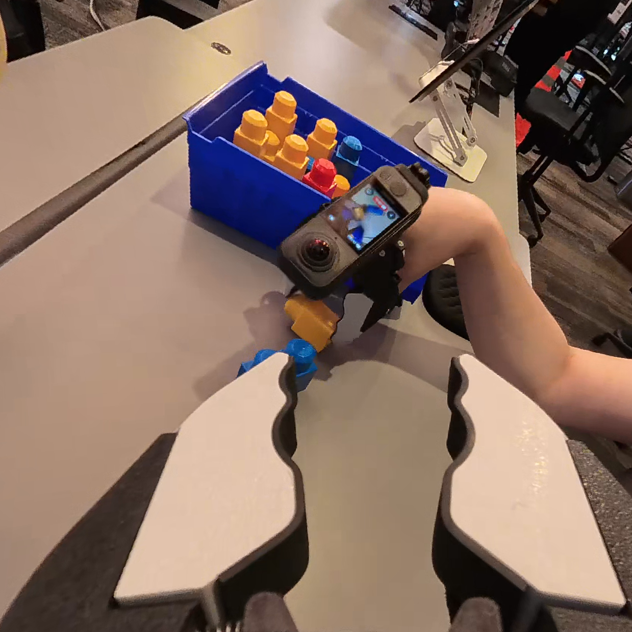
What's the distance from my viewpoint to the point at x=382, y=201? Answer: 30.3 centimetres
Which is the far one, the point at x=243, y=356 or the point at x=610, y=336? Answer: the point at x=610, y=336
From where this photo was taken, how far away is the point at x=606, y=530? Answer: 5.9 centimetres
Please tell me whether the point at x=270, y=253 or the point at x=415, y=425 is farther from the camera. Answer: the point at x=270, y=253
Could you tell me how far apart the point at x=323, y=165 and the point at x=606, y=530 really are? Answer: 48.1 centimetres
